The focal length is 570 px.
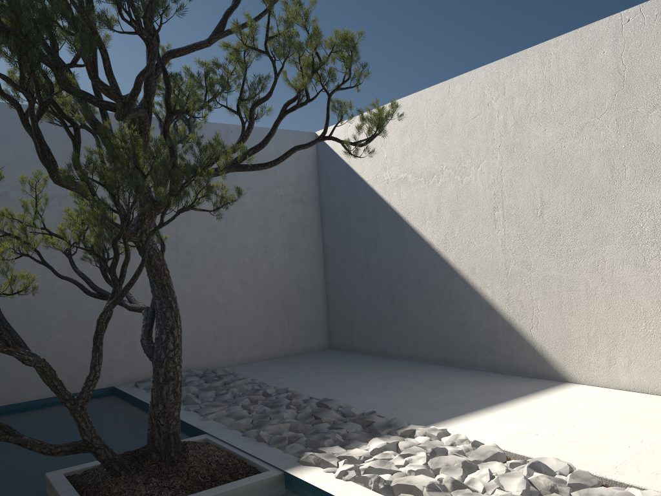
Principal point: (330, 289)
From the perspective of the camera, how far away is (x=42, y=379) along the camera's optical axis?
2.76m

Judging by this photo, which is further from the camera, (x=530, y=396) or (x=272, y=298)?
(x=272, y=298)

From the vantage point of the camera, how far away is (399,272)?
6167 mm

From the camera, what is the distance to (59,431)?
14.3 feet

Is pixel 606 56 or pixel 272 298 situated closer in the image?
pixel 606 56

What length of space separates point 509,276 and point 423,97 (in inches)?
79.6

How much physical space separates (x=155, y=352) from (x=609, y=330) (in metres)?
3.32

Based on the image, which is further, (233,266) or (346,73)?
(233,266)

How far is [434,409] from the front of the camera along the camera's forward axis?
411 centimetres

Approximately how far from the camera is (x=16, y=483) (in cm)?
330

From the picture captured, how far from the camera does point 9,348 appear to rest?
2377 mm

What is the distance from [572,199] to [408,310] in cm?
215

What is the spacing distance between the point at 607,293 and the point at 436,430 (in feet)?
6.15

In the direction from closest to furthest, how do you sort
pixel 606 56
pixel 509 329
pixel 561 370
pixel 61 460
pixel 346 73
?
pixel 346 73
pixel 61 460
pixel 606 56
pixel 561 370
pixel 509 329

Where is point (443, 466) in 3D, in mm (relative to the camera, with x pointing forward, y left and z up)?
(2946, -584, -914)

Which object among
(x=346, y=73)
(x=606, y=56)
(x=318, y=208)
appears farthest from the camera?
(x=318, y=208)

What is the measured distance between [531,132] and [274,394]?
3.08m

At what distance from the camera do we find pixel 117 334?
579cm

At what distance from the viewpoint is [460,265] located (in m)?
5.48

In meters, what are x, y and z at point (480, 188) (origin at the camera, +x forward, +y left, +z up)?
(5.21, -1.37, 0.92)

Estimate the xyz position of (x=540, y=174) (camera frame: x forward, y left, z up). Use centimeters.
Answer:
(471, -173, 95)

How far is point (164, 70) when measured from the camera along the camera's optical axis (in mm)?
2558

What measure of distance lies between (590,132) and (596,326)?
4.88ft
